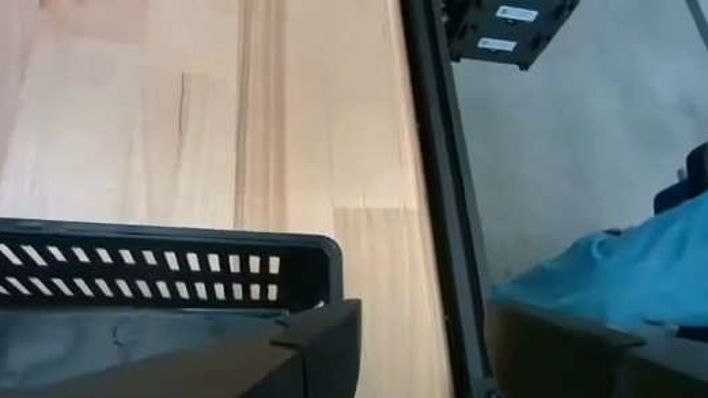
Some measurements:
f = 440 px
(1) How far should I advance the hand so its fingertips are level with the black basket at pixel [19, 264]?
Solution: 2.4 in
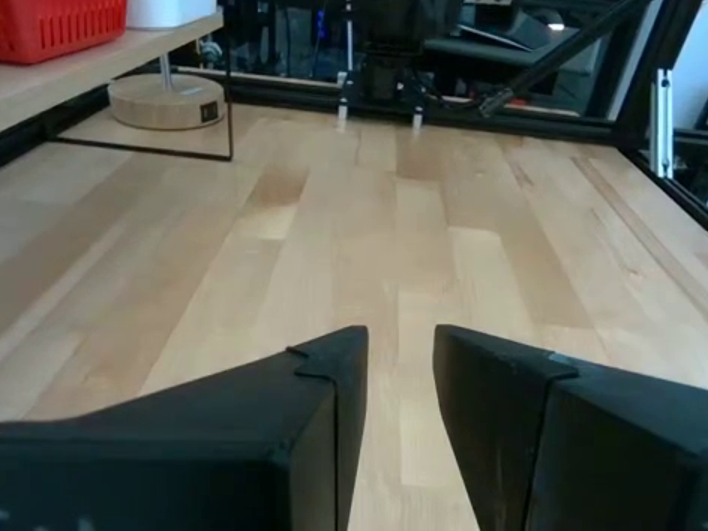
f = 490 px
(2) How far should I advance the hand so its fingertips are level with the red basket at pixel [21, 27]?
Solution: 6.4 in
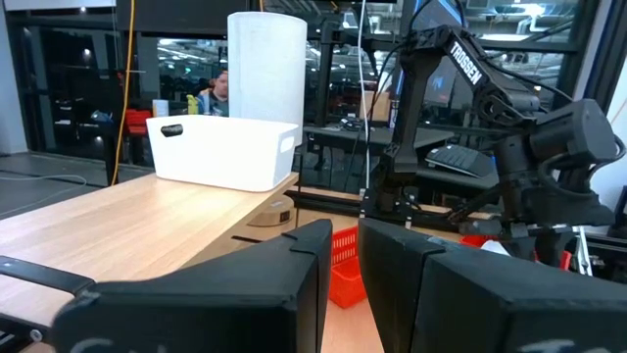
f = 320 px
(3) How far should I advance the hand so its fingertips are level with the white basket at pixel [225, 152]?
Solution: 12.7 in
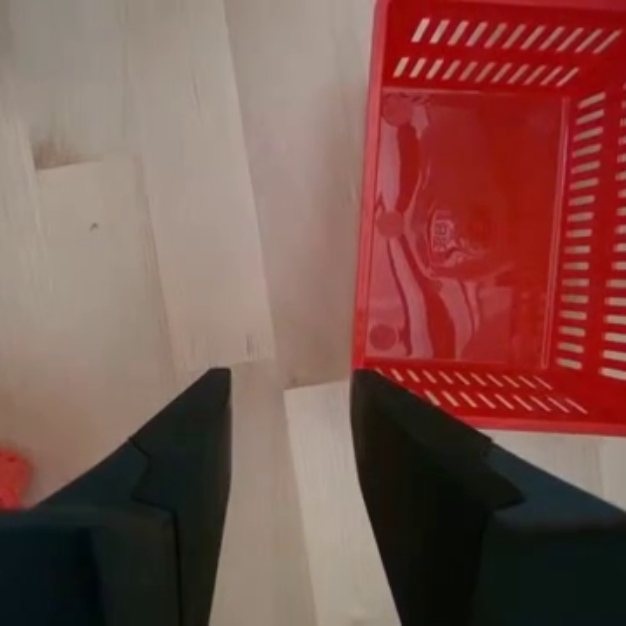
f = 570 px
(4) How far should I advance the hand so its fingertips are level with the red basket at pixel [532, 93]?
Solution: 6.9 in
